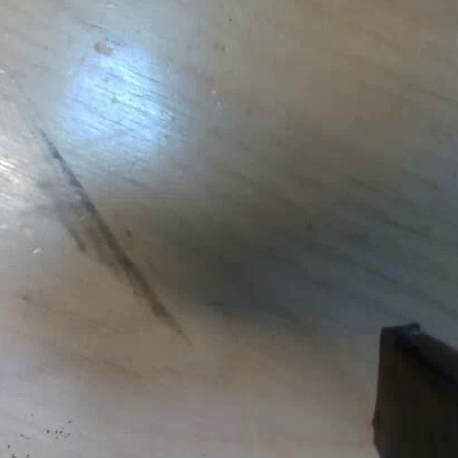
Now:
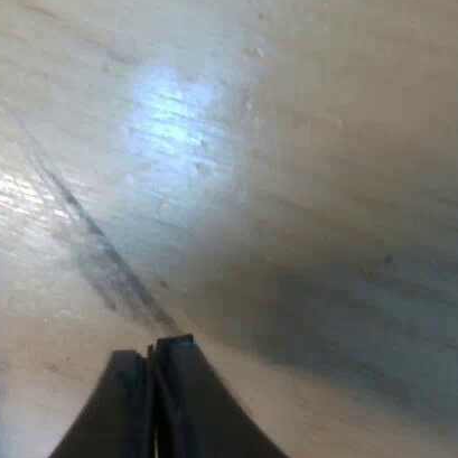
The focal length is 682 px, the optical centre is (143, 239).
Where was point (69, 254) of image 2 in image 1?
[50, 202]
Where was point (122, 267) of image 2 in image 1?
[95, 216]
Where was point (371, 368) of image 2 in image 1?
[288, 312]
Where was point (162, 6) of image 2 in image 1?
[151, 1]
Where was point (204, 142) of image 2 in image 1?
[173, 118]
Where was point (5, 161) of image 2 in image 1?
[1, 117]
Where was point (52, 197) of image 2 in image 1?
[40, 152]
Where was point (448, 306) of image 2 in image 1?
[351, 266]
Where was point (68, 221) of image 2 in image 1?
[52, 173]
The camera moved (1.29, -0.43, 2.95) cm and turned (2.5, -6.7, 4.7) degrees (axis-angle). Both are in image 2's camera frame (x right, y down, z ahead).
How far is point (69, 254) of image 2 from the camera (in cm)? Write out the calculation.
Match in image 1: (50, 202)
Lens distortion: small
With the camera's turn undone = (50, 202) rotated by (-2.5, 6.7, -4.7) degrees = (129, 236)
Disparity in x = 129 - 69 = 60 px
Pixels from centre = 129 - 143 = -14 px
Depth = (focal length * move right - pixels from centre * move ahead) / disparity = (682 * 1.29 - (-14) * 2.95) / 60 = (879.78 - (-41.3)) / 60 = 921.08 / 60 = 15.4 cm
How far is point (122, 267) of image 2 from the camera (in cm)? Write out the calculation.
Match in image 1: (95, 216)
Lens distortion: small
With the camera's turn undone = (95, 216) rotated by (-2.5, 6.7, -4.7) degrees = (174, 247)
Disparity in x = 174 - 122 = 52 px
Pixels from centre = 174 - 143 = 31 px
Depth = (focal length * move right - pixels from centre * move ahead) / disparity = (682 * 1.29 - 31 * 2.95) / 52 = (879.78 - 91.45) / 52 = 788.33 / 52 = 15.2 cm
